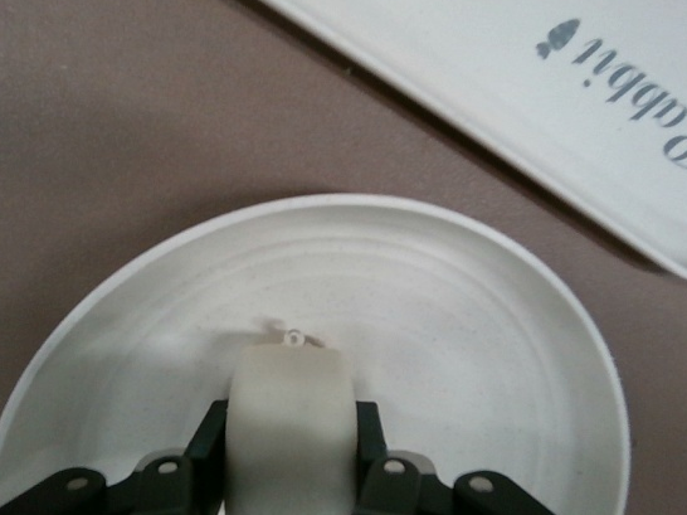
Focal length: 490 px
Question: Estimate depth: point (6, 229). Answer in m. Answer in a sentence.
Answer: From the viewpoint of this photo, point (6, 229) is 0.135 m away.

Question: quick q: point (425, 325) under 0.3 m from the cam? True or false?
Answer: true

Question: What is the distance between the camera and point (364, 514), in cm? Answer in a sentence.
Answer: The distance between the lens and point (364, 514) is 9.3 cm.

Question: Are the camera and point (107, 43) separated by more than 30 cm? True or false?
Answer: false

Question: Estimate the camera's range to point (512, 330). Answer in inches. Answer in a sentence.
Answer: In this image, the depth of point (512, 330) is roughly 6.4 in.

